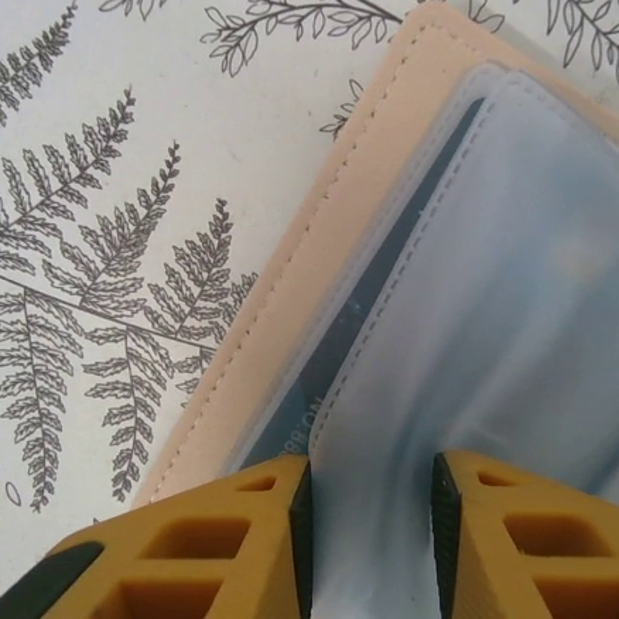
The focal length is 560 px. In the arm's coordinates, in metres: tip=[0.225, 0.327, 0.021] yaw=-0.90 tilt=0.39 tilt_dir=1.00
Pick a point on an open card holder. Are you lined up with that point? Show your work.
Open card holder: pixel (554, 294)
Where the gripper would land: (376, 481)
Offset right in the image ≈ 0.028 m
Offset up in the image ≈ 0.032 m
Image right, in the arm's axes = (cos(yaw), sin(yaw)) = (cos(-0.90), sin(-0.90)) = (0.622, -0.783)
Image up, in the arm's axes = (-sin(yaw), cos(yaw)) = (0.783, 0.622)
Move = offset right · image right + offset up · image up = 0.028 · (0.622, -0.783) + 0.032 · (0.783, 0.622) = (0.042, -0.002) m
New position = tip + move = (0.225, 0.327) + (0.042, -0.002) = (0.267, 0.325) m
Distance to move = √(0.042² + (-0.002)²) = 0.042 m
Lined up (within 0.02 m)? 0.042 ≥ 0.02, so no
